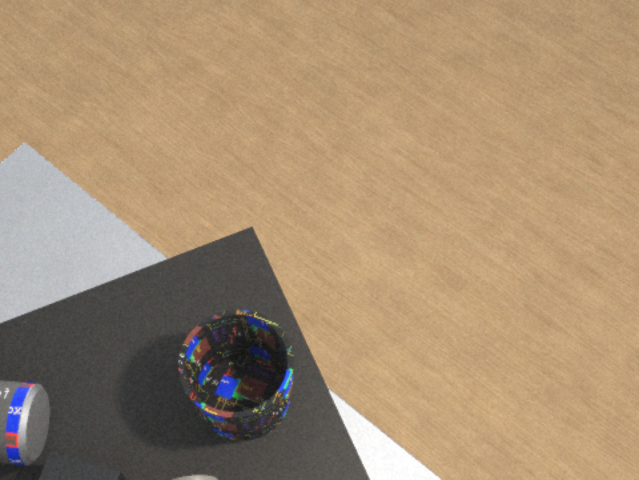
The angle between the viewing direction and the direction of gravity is 29°.
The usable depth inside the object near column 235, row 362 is 0.072 meters.
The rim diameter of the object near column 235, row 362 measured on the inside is 0.083 meters.
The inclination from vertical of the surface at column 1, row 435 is 53°.
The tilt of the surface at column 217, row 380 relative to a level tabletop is 0°.
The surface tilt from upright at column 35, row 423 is 0°.
